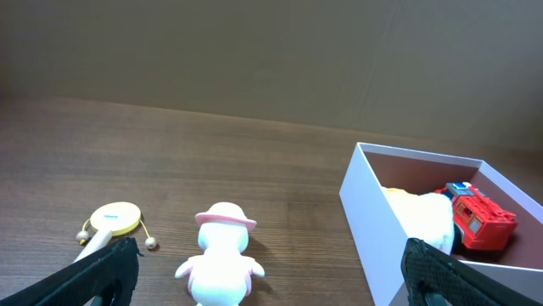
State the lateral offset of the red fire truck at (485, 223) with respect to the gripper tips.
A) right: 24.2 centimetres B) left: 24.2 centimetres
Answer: A
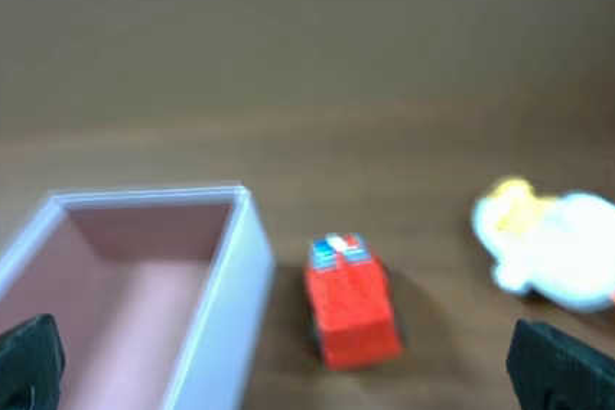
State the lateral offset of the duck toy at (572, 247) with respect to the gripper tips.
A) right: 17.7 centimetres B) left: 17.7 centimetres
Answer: A
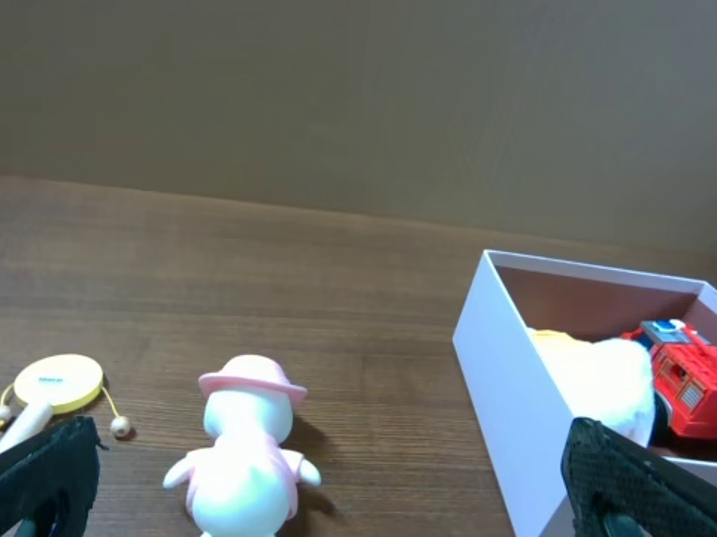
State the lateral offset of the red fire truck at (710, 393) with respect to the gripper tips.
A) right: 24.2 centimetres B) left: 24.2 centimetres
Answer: A
